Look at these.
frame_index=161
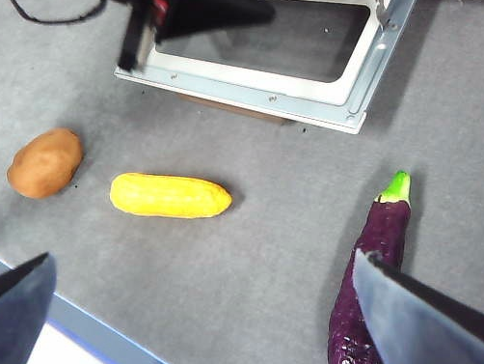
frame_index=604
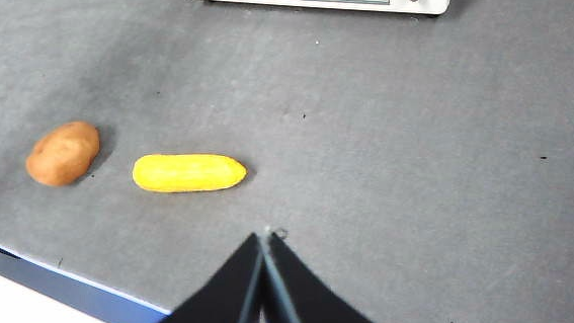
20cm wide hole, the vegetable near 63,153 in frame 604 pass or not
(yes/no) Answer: Yes
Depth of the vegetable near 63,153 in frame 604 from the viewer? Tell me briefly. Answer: 55cm.
